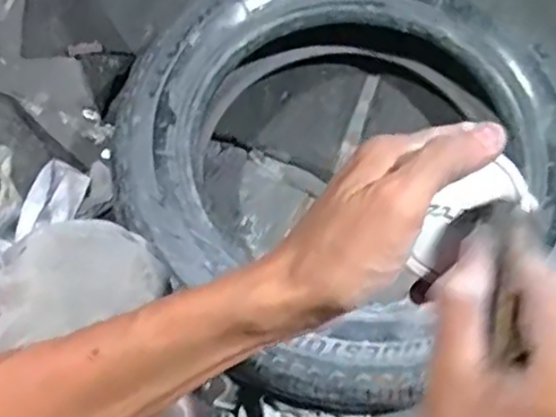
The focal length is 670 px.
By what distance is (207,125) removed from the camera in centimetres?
86.7

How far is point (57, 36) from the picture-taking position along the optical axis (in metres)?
0.962

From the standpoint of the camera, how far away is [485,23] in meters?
0.807

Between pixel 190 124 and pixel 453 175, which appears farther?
pixel 190 124

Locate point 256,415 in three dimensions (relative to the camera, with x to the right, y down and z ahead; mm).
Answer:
(-24, 223, 720)

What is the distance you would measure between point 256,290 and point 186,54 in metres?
0.533

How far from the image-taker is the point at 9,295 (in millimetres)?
379

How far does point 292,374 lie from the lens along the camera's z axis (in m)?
0.655

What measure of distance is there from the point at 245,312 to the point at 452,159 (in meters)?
0.111

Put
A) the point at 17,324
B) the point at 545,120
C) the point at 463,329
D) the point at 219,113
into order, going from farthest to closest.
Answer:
the point at 219,113 > the point at 545,120 > the point at 17,324 > the point at 463,329

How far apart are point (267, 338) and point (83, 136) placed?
26.49 inches

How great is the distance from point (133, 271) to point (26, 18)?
72.7 centimetres

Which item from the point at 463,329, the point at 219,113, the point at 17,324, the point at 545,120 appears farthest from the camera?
the point at 219,113

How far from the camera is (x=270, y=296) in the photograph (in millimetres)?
299

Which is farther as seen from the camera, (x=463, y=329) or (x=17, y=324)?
(x=17, y=324)

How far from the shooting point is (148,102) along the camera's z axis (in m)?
0.747

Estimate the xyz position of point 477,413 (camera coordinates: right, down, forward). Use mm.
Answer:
(79, 82, 274)

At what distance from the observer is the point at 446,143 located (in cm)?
29.6

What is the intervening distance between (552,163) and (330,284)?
53.4cm

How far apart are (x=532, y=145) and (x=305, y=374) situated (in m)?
0.357

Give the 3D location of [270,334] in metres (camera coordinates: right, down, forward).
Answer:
(-0.004, 0.058, 0.310)

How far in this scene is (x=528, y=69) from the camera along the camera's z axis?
30.98 inches

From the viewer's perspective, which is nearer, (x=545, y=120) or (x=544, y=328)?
(x=544, y=328)
